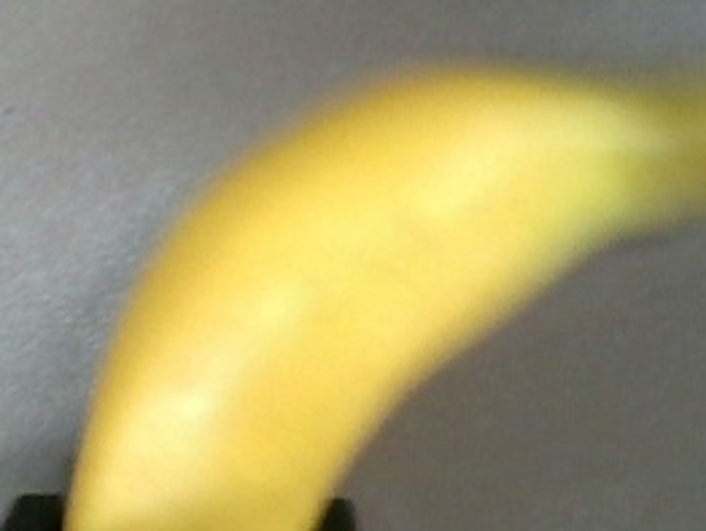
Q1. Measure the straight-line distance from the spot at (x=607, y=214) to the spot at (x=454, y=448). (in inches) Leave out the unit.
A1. 1.8

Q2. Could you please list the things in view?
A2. There is a yellow banana, a plain grey surface and two black tips, likely the gripper's, at the bottom edge.

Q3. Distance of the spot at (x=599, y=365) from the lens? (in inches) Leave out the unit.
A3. 6.6

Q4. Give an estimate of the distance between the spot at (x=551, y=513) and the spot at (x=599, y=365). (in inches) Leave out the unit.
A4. 1.0

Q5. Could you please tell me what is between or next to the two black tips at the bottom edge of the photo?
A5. A yellow banana.

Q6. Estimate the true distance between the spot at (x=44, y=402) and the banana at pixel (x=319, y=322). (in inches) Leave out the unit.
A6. 2.4

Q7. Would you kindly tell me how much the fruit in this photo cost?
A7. Sorry, the photo can't show that.

